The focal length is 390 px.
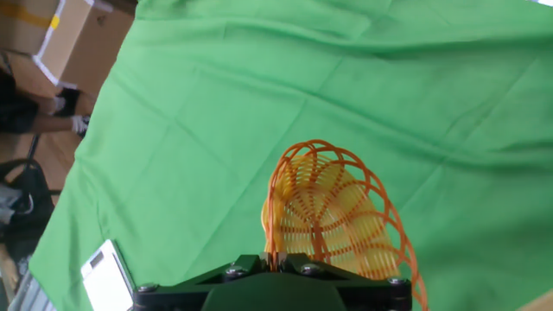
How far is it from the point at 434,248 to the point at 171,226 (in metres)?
0.40

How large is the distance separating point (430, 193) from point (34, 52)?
1822mm

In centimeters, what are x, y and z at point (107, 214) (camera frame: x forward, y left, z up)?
(70.3, 30.8, -11.3)

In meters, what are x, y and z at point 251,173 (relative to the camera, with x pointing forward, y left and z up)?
(0.554, 0.040, -0.030)

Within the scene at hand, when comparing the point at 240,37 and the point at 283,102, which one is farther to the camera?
the point at 240,37

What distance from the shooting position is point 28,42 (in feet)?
5.45

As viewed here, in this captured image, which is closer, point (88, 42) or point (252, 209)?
point (252, 209)

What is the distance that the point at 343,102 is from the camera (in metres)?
0.49

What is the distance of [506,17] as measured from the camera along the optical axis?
1.315ft

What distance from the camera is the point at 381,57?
1.531 feet

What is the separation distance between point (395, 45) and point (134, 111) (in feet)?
1.48

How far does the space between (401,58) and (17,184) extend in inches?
68.36

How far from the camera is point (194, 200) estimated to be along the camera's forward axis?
23.79 inches

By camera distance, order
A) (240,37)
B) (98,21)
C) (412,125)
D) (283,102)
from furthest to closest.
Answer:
(98,21)
(240,37)
(283,102)
(412,125)

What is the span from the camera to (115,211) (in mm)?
693

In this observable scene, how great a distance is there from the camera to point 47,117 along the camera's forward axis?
2.04m

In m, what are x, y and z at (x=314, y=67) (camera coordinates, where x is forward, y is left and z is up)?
(0.511, -0.047, 0.110)

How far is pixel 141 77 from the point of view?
677 millimetres

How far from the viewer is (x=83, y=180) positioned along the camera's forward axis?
0.74 meters

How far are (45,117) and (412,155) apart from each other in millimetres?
2106

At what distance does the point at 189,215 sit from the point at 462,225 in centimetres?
38.6

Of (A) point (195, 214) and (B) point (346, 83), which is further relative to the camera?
(A) point (195, 214)

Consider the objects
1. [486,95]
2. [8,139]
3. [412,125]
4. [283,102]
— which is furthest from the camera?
[8,139]
